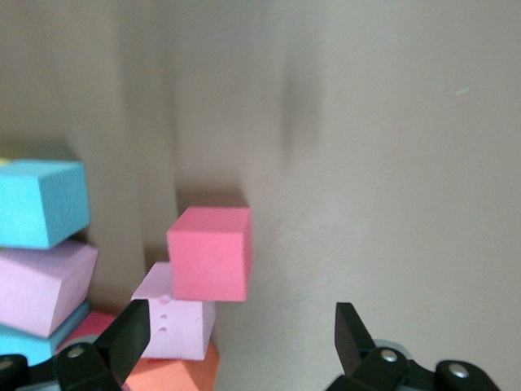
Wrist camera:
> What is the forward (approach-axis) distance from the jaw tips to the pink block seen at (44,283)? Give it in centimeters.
9.4 cm
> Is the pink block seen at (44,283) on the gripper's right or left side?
left
